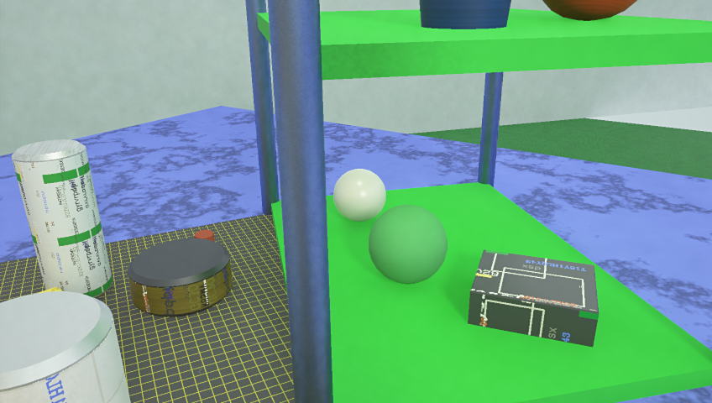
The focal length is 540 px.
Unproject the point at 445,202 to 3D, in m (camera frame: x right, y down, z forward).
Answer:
(0.105, 0.001, 0.633)

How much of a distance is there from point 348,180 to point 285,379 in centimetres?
24.0

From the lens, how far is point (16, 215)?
2.145 feet

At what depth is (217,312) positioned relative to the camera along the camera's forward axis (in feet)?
1.471

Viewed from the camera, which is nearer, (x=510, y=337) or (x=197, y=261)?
(x=510, y=337)

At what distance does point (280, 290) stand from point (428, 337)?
0.499 feet

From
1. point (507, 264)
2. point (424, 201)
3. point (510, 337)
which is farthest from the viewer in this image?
point (424, 201)

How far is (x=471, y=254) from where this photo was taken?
50.9 centimetres

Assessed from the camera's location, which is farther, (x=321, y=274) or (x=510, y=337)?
(x=510, y=337)

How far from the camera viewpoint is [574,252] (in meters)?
0.511

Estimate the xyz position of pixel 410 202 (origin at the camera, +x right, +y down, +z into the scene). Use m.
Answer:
(0.065, 0.001, 0.634)

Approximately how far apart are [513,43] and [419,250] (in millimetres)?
211

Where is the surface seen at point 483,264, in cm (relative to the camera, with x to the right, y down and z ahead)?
(10.2, 5.1, 43.0)

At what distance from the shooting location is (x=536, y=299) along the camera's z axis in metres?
0.382

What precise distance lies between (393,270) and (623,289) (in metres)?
0.193

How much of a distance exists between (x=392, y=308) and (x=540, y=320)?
0.110m

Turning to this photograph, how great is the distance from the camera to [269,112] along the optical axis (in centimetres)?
60.1

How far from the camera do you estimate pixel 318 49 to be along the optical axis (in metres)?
0.222

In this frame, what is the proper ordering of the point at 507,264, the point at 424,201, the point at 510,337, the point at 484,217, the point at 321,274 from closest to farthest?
the point at 321,274, the point at 510,337, the point at 507,264, the point at 484,217, the point at 424,201

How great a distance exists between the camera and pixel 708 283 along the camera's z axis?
0.486 metres

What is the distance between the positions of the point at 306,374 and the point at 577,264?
257 millimetres

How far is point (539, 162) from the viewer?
2.711 ft

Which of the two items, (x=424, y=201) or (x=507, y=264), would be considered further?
(x=424, y=201)
